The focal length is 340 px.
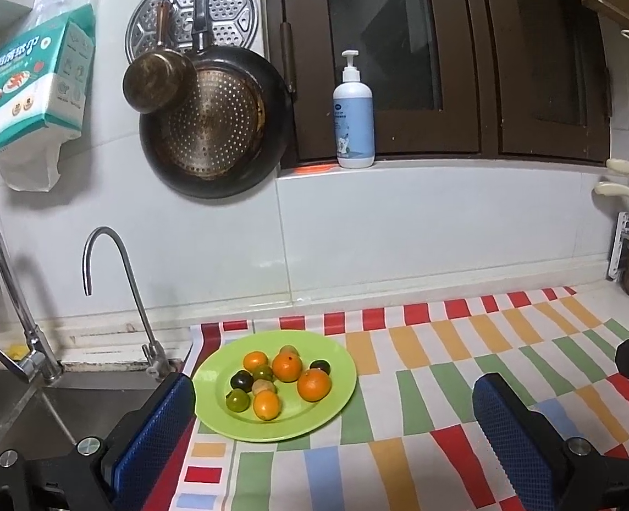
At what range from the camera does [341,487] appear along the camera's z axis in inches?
10.32

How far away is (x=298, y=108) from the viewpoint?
51.3cm

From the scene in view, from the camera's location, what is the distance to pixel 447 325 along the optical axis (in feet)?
1.643

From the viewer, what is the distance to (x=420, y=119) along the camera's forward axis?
52.7cm

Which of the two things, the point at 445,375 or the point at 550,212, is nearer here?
the point at 445,375

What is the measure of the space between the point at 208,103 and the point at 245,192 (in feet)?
0.477

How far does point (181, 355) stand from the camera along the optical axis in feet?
1.663

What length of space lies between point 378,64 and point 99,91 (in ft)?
1.511

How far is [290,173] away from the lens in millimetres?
508

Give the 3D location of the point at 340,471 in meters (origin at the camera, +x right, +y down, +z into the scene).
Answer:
(0.023, 0.210, 0.280)

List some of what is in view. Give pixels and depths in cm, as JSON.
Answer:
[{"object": "fruits", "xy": [286, 367], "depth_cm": 40.4}, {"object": "green plate", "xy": [338, 406], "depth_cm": 34.7}]

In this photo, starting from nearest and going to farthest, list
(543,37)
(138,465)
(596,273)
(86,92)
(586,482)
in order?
(586,482) < (138,465) < (86,92) < (543,37) < (596,273)

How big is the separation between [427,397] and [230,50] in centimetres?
51.5

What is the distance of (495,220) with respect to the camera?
1.715ft

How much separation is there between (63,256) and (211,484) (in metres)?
0.482

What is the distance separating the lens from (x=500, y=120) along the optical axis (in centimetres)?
52.8

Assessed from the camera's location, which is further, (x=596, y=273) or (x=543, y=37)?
(x=596, y=273)

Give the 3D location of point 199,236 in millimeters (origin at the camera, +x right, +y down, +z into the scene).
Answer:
(-179, -31, 505)
